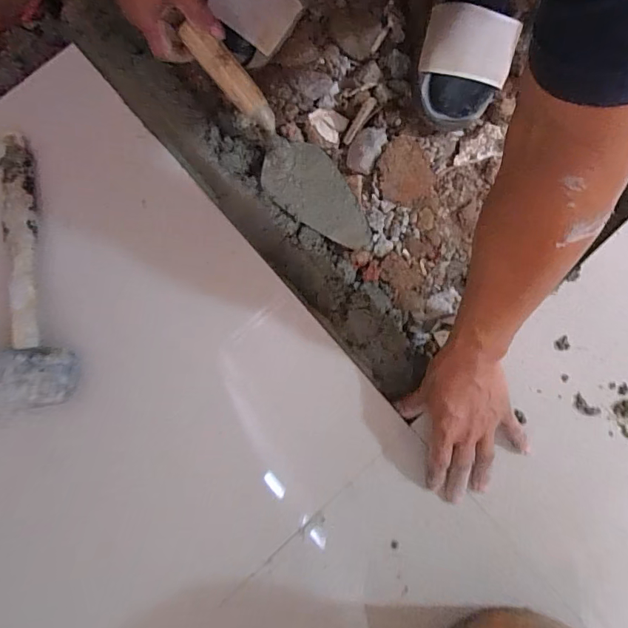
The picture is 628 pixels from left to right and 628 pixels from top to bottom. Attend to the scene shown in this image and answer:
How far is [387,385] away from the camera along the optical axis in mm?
473

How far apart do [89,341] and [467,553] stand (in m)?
0.445

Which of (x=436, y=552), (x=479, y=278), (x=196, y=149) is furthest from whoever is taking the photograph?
(x=196, y=149)

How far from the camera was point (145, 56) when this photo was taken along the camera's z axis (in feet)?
1.650

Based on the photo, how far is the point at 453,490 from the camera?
434 millimetres

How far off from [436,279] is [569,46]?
32.8 cm

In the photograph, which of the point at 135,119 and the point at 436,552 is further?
the point at 135,119

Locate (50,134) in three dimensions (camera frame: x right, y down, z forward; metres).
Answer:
(-0.307, -0.214, 0.518)

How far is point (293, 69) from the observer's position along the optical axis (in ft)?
1.718

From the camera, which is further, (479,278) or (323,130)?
(323,130)

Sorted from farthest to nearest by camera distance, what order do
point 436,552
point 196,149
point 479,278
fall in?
point 196,149 > point 436,552 > point 479,278

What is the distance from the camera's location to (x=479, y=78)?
47.0 cm

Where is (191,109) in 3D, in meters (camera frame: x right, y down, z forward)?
(-0.143, -0.244, 0.501)

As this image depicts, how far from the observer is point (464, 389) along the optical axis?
0.389 m

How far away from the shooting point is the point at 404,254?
49.9cm

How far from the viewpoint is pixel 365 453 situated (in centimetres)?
46.1

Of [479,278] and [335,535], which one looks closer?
[479,278]

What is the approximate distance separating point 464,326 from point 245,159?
32.7 centimetres

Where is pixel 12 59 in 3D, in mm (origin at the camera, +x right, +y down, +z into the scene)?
(-376, -322, 550)

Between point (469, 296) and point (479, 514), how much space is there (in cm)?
24.4

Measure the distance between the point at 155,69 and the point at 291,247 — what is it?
267 millimetres

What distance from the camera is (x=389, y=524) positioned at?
0.453m

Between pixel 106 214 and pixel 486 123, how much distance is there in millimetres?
469
